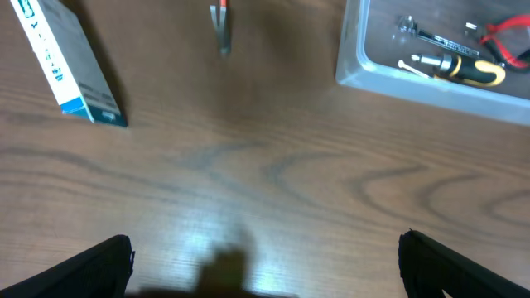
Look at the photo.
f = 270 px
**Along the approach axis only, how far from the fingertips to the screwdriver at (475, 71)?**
about 28.6 cm

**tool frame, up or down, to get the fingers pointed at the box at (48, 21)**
up

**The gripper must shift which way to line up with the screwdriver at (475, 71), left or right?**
right

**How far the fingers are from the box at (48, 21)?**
about 29.8 cm

